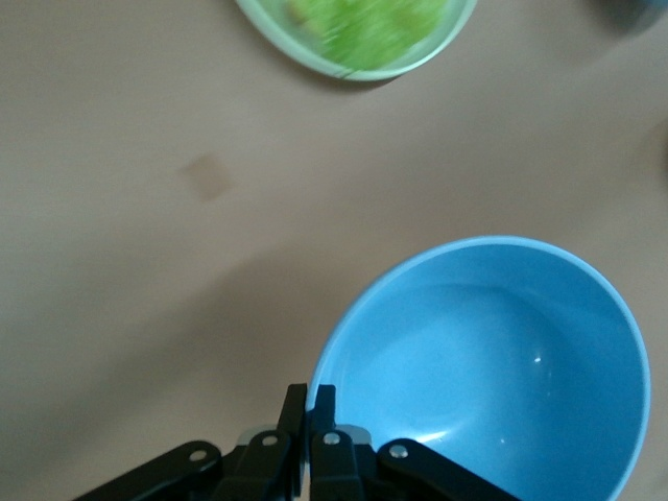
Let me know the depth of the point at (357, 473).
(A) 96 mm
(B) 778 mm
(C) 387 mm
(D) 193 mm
A
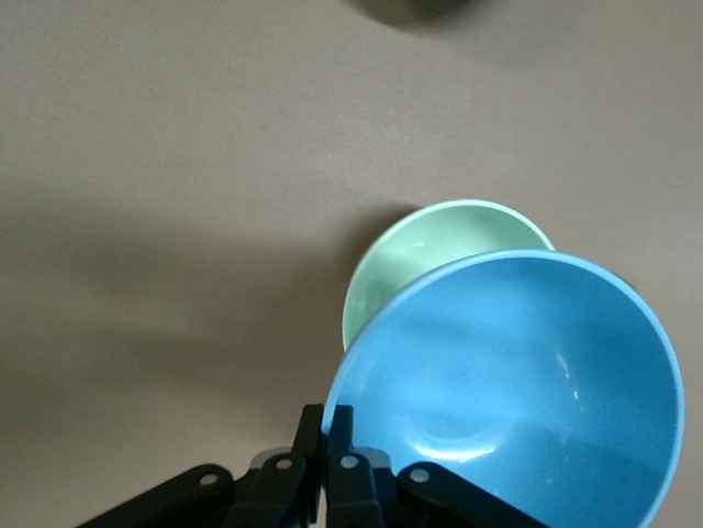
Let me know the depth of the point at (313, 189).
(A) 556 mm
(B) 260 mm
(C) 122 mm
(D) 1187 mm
B
